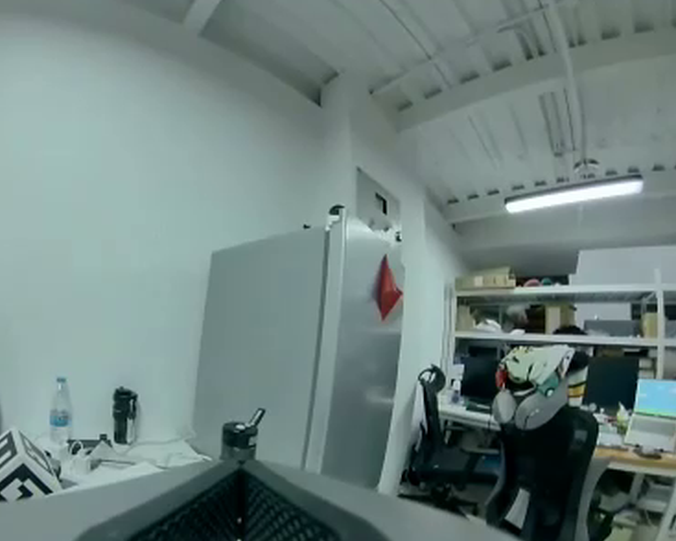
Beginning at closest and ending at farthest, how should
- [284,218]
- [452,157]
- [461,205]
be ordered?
[284,218]
[452,157]
[461,205]

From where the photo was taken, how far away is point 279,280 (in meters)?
0.760

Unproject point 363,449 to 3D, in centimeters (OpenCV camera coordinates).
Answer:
(10.6, 52.7, 74.8)

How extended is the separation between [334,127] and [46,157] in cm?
148.9

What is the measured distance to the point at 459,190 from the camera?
10.217 feet

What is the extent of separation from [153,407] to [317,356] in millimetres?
684

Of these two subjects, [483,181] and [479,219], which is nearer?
[483,181]

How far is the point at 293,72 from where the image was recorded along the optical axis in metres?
1.704

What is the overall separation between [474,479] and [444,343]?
1.518 metres

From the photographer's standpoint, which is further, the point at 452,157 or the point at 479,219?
the point at 479,219

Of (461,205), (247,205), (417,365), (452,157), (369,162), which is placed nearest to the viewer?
(247,205)

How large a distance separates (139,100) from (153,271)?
74.5 centimetres

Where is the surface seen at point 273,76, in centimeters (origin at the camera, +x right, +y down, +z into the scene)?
(-30.7, -117.6, 152.6)

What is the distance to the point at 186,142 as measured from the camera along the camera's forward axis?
1.043 metres

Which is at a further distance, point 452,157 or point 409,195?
point 452,157

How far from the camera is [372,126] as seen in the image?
1.820 meters

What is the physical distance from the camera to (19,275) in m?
0.498

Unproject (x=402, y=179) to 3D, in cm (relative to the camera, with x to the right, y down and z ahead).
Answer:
(45.7, -62.9, 200.4)

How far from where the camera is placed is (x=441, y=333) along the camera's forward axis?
2.888m

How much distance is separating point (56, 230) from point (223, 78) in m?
1.114

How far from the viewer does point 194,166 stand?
1.054 metres

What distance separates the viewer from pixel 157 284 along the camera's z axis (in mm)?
866

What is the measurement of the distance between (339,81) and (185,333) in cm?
179.7
